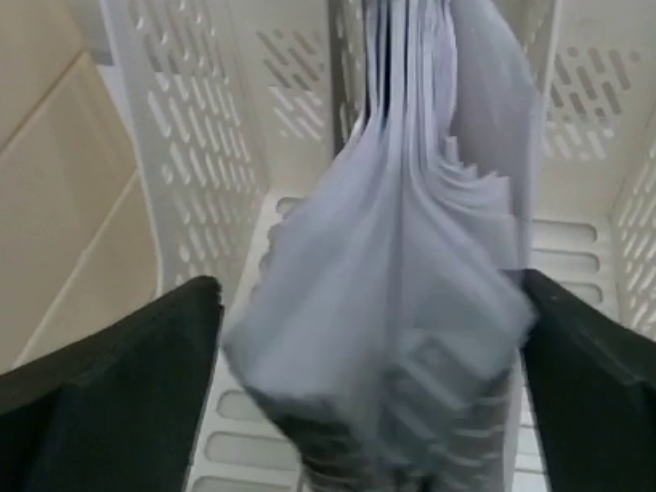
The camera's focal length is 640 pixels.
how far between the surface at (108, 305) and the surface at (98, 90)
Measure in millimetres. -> 120 mm.
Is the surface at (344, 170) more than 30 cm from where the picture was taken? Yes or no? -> No.
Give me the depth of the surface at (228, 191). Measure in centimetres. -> 37.3 cm.
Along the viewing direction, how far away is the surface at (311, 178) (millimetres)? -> 434 mm.
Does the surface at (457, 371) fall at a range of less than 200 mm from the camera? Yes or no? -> Yes.
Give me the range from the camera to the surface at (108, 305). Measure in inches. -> 14.5 in.
